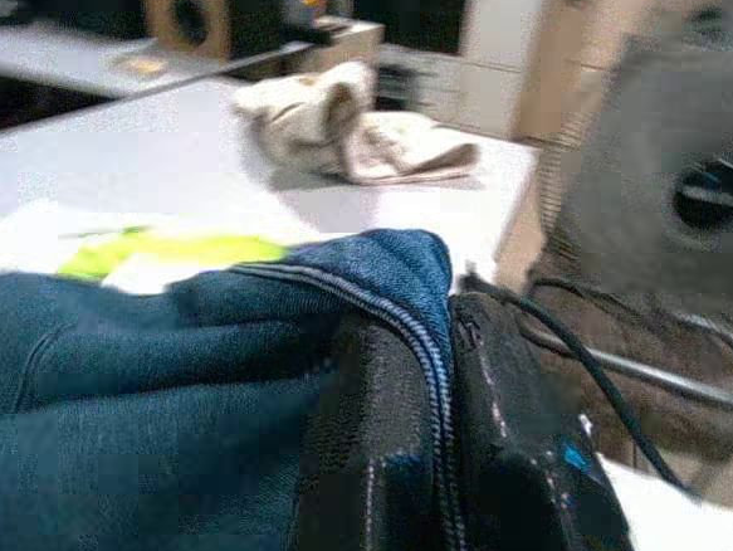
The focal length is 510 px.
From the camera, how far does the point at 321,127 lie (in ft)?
1.90

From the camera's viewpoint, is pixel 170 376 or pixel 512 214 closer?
pixel 170 376

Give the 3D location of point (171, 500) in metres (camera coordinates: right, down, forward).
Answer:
(-0.036, 0.042, 0.096)

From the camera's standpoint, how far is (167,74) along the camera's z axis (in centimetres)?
101.5

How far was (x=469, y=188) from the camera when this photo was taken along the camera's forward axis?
70.7 cm

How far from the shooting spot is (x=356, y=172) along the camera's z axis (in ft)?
2.24

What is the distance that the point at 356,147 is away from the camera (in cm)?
69.5

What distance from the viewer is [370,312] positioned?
0.08 meters

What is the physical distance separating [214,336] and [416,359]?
0.169ft

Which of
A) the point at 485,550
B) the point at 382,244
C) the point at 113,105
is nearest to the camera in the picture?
the point at 485,550

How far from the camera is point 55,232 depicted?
510 mm

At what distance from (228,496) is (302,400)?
22mm

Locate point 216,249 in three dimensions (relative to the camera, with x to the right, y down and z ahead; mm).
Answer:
(-143, -25, 495)

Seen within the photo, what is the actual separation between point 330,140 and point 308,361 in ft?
1.76

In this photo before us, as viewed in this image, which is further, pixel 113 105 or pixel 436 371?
pixel 113 105

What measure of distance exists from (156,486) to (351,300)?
52 mm

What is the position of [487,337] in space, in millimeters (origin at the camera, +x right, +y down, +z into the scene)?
(17, 9, 73)

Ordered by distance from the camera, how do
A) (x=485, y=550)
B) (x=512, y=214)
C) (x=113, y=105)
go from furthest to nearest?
(x=113, y=105) → (x=512, y=214) → (x=485, y=550)

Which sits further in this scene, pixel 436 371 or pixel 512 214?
pixel 512 214

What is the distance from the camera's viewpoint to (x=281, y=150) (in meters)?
0.64

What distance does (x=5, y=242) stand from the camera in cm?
47.6

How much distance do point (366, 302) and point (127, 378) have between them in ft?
0.20
